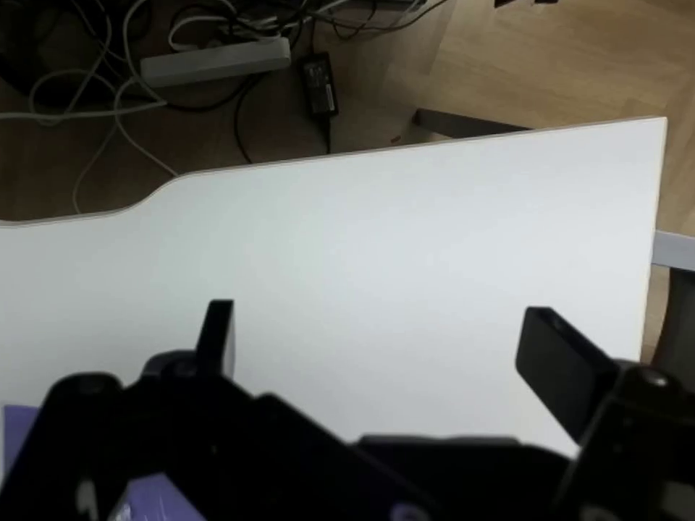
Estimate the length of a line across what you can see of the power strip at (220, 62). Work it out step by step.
True size ≈ 36.0 cm
Endpoints: (141, 74), (290, 52)
Size in the image = √((290 − 141)² + (74 − 52)²) = 151 px
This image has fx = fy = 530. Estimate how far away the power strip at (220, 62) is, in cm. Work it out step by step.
Distance = focal length × true size ÷ size in the image = 530 × 36.0 ÷ 151 = 126.4 cm
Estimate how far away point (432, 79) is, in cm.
138.1
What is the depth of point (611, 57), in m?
1.372
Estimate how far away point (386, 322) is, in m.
0.577
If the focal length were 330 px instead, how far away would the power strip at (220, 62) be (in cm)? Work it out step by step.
Distance = focal length × true size ÷ size in the image = 330 × 36.0 ÷ 151 = 78.7 cm
